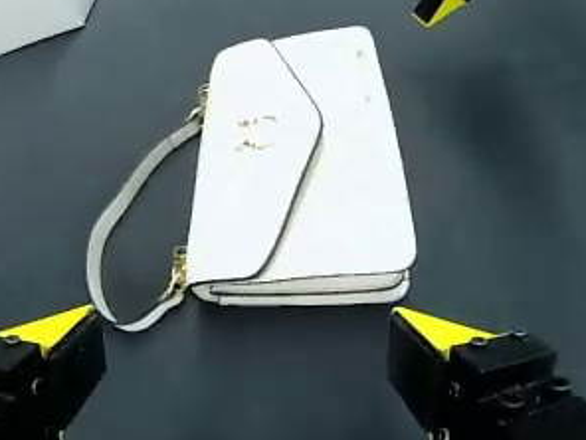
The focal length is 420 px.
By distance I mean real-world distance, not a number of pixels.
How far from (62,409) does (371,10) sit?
453 mm

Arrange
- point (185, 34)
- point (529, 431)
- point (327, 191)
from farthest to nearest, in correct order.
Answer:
point (185, 34)
point (327, 191)
point (529, 431)

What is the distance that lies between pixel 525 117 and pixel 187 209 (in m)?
0.30

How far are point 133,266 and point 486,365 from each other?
10.94 inches

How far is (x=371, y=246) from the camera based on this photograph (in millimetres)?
230

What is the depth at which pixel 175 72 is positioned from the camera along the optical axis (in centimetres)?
40.0

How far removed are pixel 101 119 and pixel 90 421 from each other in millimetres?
284

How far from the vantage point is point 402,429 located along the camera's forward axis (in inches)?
9.18

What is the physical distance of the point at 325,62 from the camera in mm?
300

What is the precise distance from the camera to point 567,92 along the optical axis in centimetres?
33.7

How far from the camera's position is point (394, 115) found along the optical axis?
1.124 feet

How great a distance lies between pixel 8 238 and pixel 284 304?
267mm

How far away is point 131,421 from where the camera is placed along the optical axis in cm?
24.9

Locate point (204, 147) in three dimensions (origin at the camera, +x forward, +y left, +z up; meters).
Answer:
(0.280, 0.060, 0.049)

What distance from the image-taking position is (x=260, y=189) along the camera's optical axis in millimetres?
255

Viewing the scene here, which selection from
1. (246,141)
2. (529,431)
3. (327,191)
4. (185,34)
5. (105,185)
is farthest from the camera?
(185,34)

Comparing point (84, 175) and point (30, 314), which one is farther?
point (84, 175)

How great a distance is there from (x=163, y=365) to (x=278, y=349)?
7.9 centimetres

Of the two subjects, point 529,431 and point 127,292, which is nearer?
point 529,431

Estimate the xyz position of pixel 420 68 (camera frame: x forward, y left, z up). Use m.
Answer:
(0.366, -0.124, 0.139)

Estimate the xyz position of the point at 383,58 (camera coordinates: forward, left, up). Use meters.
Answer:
(0.376, -0.090, 0.152)

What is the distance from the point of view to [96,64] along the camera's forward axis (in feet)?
1.40
